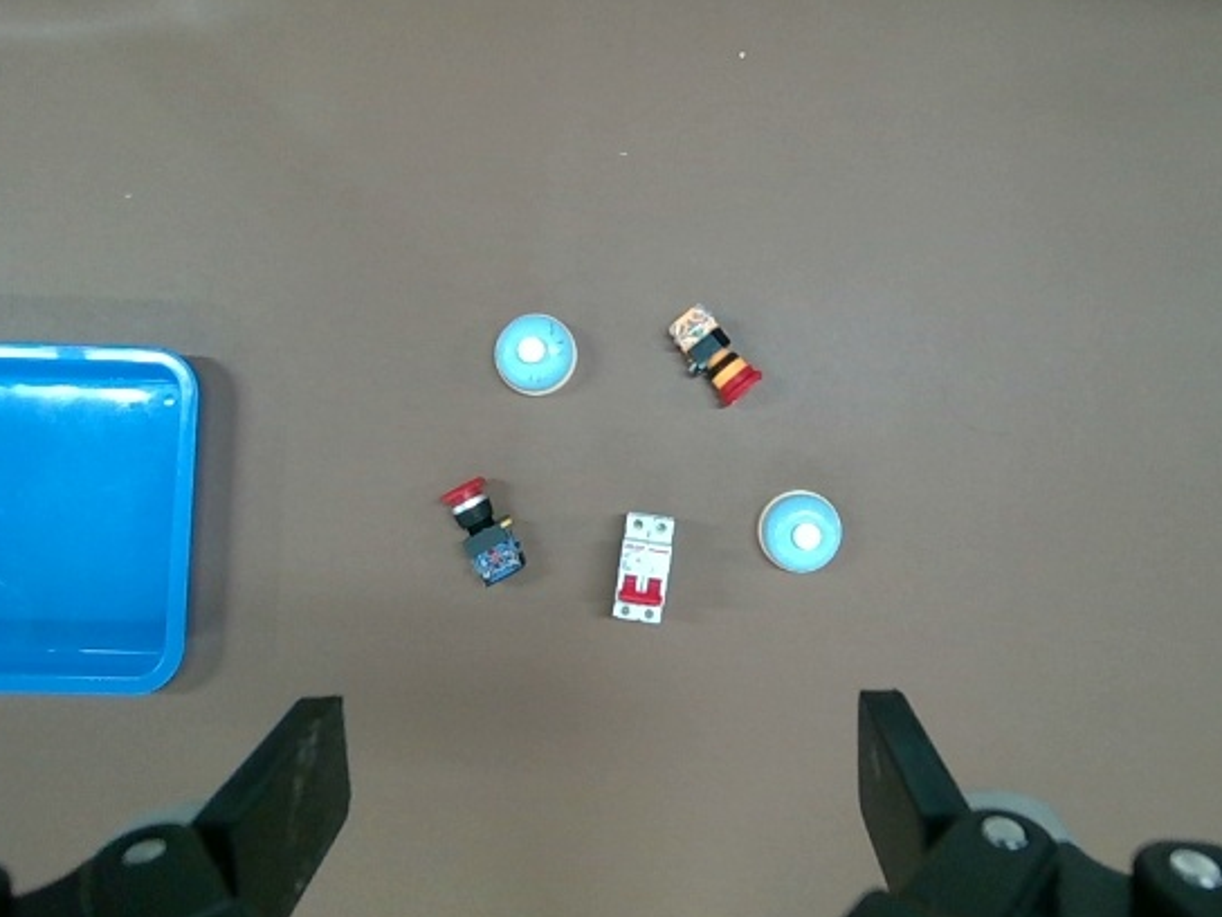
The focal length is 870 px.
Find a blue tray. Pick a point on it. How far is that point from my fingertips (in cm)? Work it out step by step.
Where the fingertips would meet: at (601, 708), depth ≈ 16.4 cm
Blue tray: at (61, 443), depth ≈ 68.7 cm
Ahead = object depth − fingertip depth = 68.7 − 16.4 = 52.3 cm
Right of the fingertips ≈ -46.5 cm
Down from the fingertips ≈ -1.9 cm
Total distance = √(ahead² + right² + down²) = √(52.3² + (-46.5)² + (-1.9)²) = 70.0 cm
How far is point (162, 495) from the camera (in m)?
0.685
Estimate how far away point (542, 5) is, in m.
0.714
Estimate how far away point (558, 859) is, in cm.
67.1
